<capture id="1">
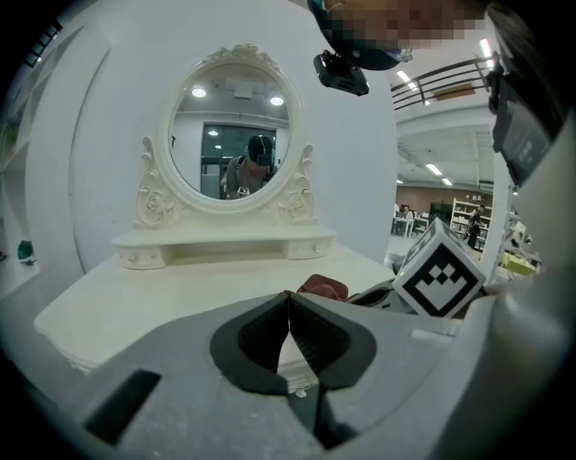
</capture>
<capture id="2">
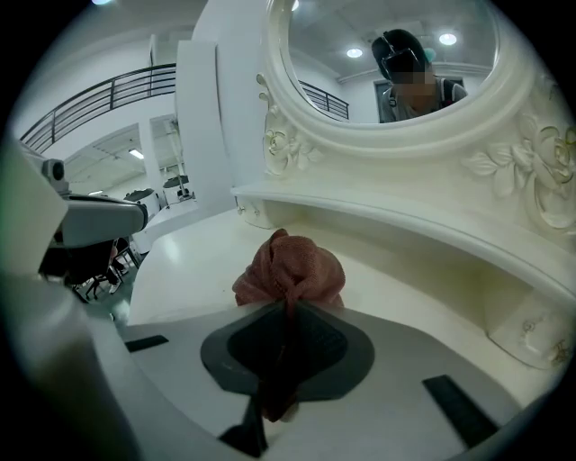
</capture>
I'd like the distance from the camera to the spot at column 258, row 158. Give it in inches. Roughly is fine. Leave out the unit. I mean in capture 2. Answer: 18
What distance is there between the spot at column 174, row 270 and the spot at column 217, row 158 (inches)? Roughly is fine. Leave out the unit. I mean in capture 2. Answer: 29
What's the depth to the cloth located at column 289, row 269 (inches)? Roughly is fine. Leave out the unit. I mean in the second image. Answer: 4
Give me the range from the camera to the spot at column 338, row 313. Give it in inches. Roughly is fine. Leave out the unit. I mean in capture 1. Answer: 3
